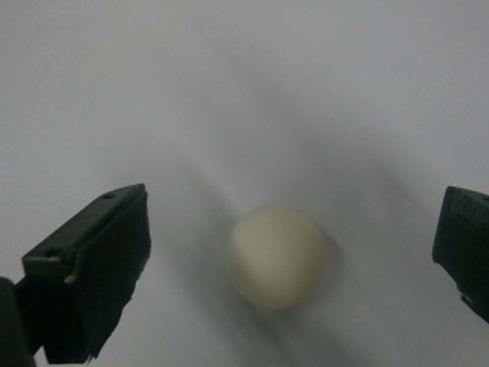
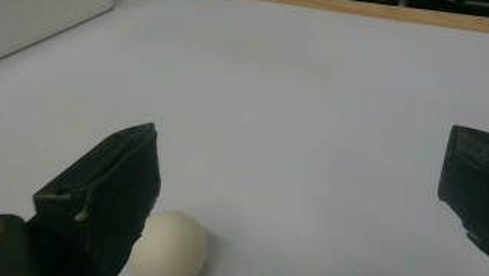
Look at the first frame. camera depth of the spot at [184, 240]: 15.7cm
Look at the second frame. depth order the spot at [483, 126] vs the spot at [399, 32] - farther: the spot at [399, 32]
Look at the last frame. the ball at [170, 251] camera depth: 16.6cm
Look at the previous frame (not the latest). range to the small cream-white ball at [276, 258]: 12.2cm
